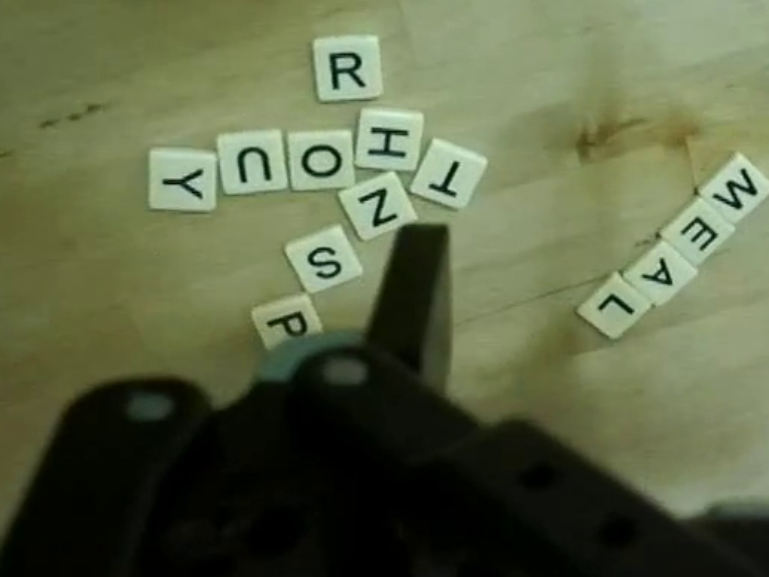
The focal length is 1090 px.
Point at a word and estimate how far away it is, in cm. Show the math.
Position in the image: (640, 287)
Opposite edges: (597, 329), (759, 173)
Apparent span = √((759 - 597)² + (329 - 173)²) = 225 px
Actual span ≈ 7.5 cm
Depth = focal length × actual span / apparent span = 1090 × 7.5 / 225 = 36.3 cm
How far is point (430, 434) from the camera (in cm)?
10.1
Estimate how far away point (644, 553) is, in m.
0.082
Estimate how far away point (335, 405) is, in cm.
10.9
